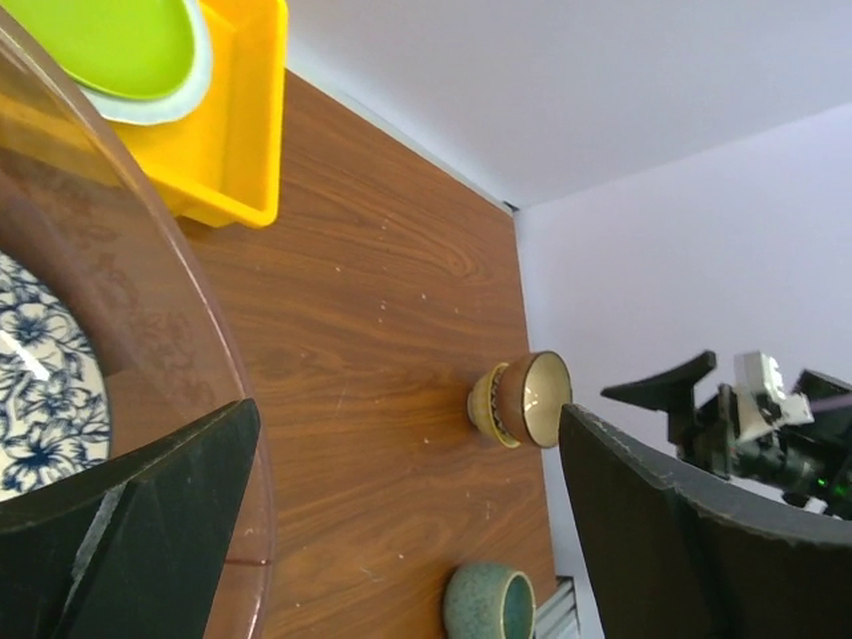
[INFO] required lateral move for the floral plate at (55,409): Left
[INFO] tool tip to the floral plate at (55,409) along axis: 0.068 m
